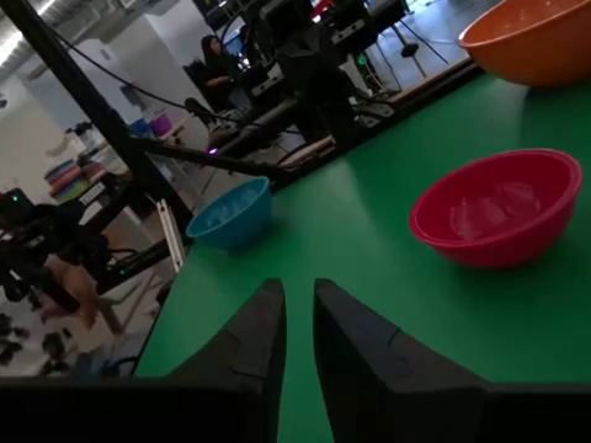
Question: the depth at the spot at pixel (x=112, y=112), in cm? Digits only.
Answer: 70.9

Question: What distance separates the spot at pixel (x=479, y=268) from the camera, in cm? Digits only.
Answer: 31.9

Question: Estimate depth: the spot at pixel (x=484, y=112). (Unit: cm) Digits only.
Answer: 54.8

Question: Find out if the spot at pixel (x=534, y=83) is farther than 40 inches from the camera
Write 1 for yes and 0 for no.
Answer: 0

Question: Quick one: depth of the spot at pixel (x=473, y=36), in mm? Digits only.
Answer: 574

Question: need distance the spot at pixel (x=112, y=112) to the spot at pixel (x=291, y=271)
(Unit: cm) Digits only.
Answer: 48.3

